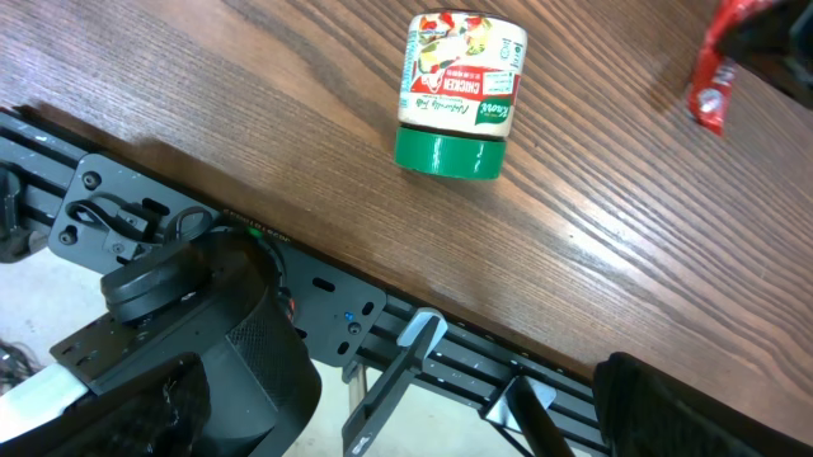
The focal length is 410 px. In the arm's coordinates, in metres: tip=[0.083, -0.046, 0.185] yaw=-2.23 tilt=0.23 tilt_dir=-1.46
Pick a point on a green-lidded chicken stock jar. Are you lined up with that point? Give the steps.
Green-lidded chicken stock jar: pixel (466, 45)
Spot straight below the gripper: (359, 191)
Offset right in the picture ≈ 0.052 m
Offset up in the picture ≈ 0.087 m
Picture right, in the arm's axes = (cos(yaw), sin(yaw)) = (cos(-2.23), sin(-2.23)) = (-0.612, -0.790)
Picture up, in the arm's axes = (-sin(yaw), cos(yaw)) = (0.790, -0.612)
Move = offset right × picture right + offset up × picture up = 0.052 × (-0.612, -0.790) + 0.087 × (0.790, -0.612) = (0.037, -0.094) m
Goal = tip + move = (0.083, -0.046) + (0.037, -0.094) = (0.120, -0.140) m
Length of the move = √(0.037² + (-0.094)²) = 0.101 m
Lined up (within 0.02 m)? 0.101 ≥ 0.02, so no
